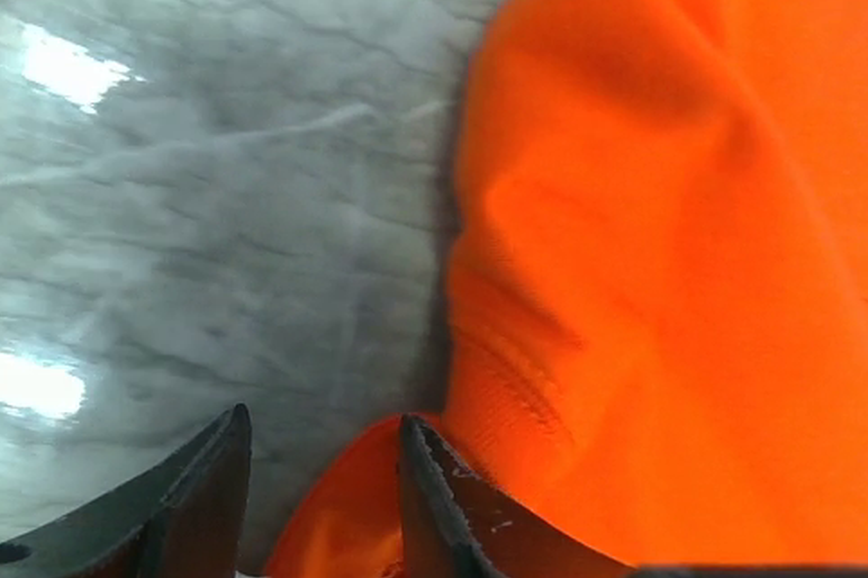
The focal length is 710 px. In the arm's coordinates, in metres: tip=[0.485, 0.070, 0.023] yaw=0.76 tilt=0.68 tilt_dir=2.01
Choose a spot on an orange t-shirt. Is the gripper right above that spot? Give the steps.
Orange t-shirt: pixel (690, 263)
Going straight down, the gripper lands at: (315, 417)
Offset right in the picture ≈ 0.080 m
Offset up in the picture ≈ 0.034 m
Picture right, in the arm's axes = (cos(yaw), sin(yaw)) = (cos(0.76), sin(0.76)) = (0.725, 0.689)
Picture up, in the arm's axes = (-sin(yaw), cos(yaw)) = (-0.689, 0.725)
Move = offset right × picture right + offset up × picture up = 0.080 × (0.725, 0.689) + 0.034 × (-0.689, 0.725) = (0.035, 0.080) m
New position = tip + move = (0.485, 0.070) + (0.035, 0.080) = (0.520, 0.150) m
Distance to move = √(0.035² + 0.080²) = 0.087 m
Lined up (within 0.02 m)? 0.087 ≥ 0.02, so no
